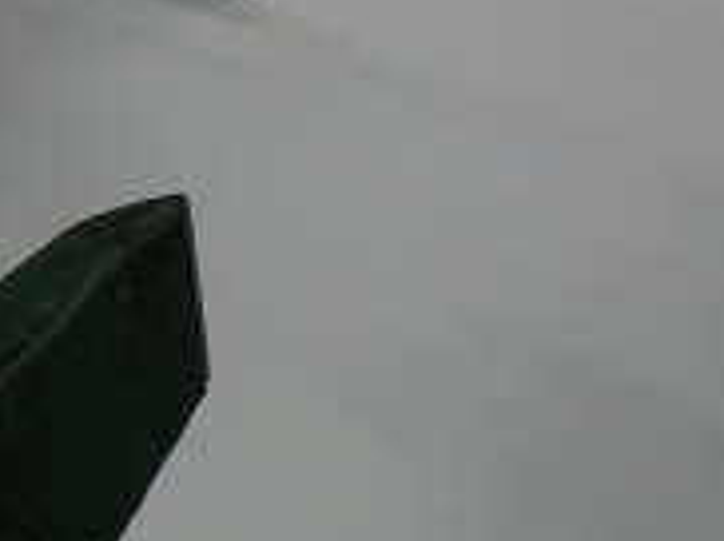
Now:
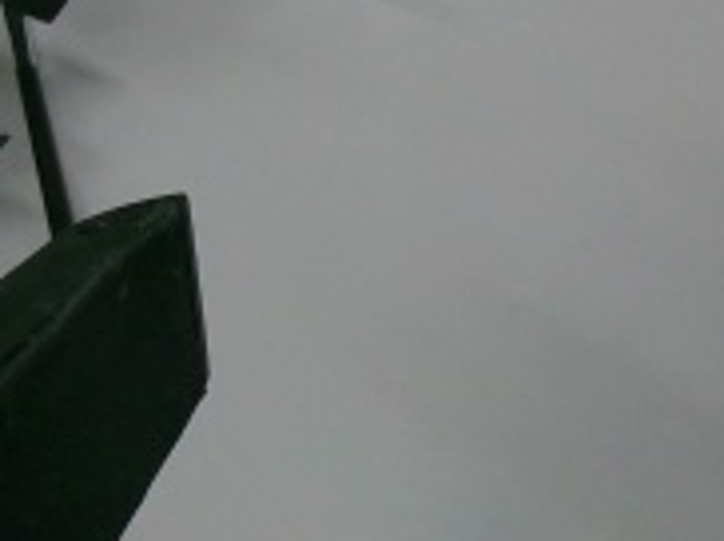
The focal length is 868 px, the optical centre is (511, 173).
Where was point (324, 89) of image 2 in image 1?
[201, 121]
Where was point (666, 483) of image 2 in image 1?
[525, 481]
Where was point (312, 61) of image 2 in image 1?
[190, 94]
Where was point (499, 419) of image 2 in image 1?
[364, 432]
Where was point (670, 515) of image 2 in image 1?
[528, 512]
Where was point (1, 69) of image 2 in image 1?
out of view
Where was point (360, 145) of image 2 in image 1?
[235, 173]
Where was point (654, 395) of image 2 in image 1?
[515, 397]
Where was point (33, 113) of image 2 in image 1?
out of view
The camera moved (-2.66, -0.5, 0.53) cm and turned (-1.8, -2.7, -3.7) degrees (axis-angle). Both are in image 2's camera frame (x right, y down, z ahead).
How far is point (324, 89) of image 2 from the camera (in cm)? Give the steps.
Same point in image 1: (201, 121)
Lens distortion: small
Corrected for the turn = (201, 121) rotated by (1.8, 2.7, 3.7) degrees = (250, 76)
Disparity in x = 250 − 324 = -74 px
Pixels from centre = 250 − 511 = -261 px
Depth = (focal length × move right − pixels from centre × move ahead) / disparity = (868 × (-2.66) − (-261) × 0.53) / (-74) = (-2308.88 − (-138.33)) / (-74) = -2170.55 / (-74) = 29.3 cm
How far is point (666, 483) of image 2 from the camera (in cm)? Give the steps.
Same point in image 1: (525, 481)
Lens distortion: small
Corrected for the turn = (525, 481) rotated by (1.8, 2.7, 3.7) degrees = (547, 453)
Disparity in x = 547 − 666 = -119 px
Pixels from centre = 547 − 511 = 36 px
Depth = (focal length × move right − pixels from centre × move ahead) / disparity = (868 × (-2.66) − 36 × 0.53) / (-119) = (-2308.88 − 19.08) / (-119) = -2327.96 / (-119) = 19.6 cm
